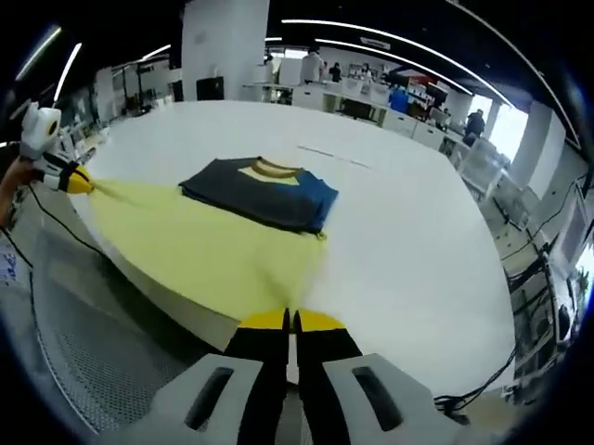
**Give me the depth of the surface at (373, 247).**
32.9 centimetres

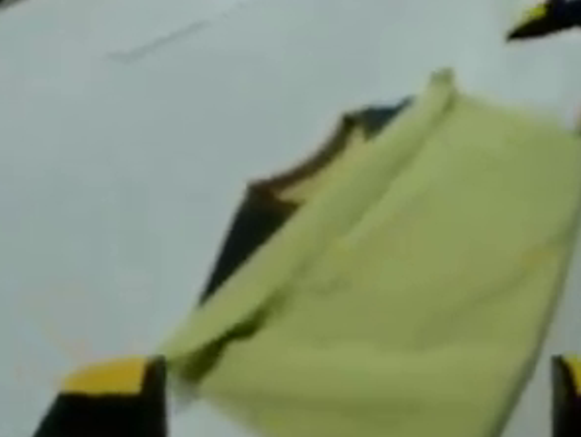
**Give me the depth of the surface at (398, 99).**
39.3 centimetres

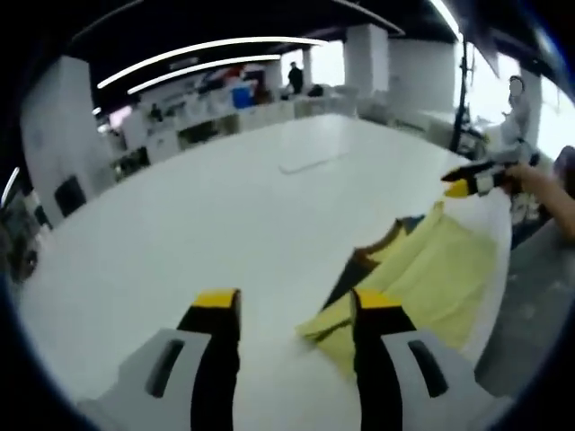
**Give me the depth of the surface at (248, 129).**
216.2 centimetres

